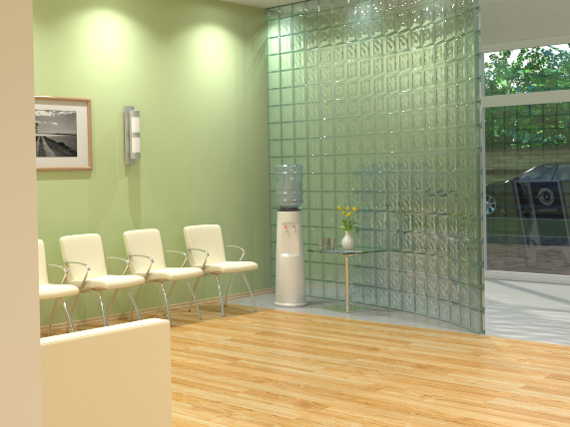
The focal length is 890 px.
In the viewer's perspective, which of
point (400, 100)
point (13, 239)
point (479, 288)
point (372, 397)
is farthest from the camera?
point (400, 100)

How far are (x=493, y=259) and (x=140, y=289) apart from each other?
5.17 metres

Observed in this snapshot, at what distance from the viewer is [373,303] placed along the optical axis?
946cm

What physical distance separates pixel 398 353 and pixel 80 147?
3543 mm

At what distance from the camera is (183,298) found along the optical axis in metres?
9.42

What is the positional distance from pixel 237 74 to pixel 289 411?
544cm

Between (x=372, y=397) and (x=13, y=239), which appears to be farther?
(x=372, y=397)

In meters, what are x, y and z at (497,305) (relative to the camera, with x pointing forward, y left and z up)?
(9.44, -2.18, -0.95)

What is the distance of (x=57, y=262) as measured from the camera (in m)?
8.13

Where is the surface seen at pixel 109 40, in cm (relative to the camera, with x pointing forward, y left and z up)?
(855, 173, 171)

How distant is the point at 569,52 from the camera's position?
10.9 meters

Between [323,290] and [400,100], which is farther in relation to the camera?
[323,290]

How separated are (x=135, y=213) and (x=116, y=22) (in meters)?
1.92

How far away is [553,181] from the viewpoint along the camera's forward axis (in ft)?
36.5

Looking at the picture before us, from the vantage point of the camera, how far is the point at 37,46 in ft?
25.9

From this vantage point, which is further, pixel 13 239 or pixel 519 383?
pixel 519 383

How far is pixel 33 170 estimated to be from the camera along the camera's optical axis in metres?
3.11

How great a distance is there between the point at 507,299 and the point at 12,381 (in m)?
7.58

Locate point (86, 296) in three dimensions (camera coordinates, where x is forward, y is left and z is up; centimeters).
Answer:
(840, 191, -80)

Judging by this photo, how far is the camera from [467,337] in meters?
7.70

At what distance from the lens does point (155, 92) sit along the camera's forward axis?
9050mm

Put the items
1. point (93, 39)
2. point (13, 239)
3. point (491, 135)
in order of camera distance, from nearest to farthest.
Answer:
1. point (13, 239)
2. point (93, 39)
3. point (491, 135)

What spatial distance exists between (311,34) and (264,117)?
113cm
